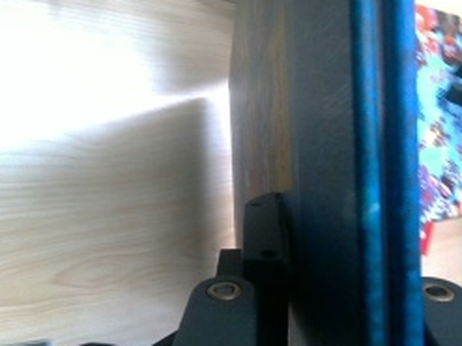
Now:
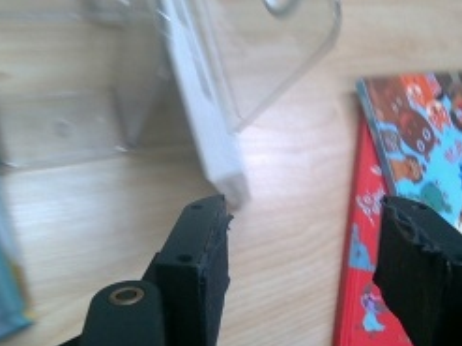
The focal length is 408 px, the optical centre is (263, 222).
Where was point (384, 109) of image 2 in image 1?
hidden
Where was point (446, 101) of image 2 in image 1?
[438, 35]
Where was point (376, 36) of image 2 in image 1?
out of view
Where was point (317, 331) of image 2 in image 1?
hidden
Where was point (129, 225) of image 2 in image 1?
[192, 56]
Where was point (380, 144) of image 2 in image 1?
hidden
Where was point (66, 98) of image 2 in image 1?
out of view
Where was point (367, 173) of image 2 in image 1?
hidden
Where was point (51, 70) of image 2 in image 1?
out of view
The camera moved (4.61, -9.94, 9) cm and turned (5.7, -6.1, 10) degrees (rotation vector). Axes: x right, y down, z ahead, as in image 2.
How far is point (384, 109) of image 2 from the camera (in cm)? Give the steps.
Match in image 1: hidden, so can't triangulate
Depth ≈ 36.4 cm
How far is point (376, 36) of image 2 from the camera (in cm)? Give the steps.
Match in image 1: out of view, so can't triangulate
Depth ≈ 41.1 cm
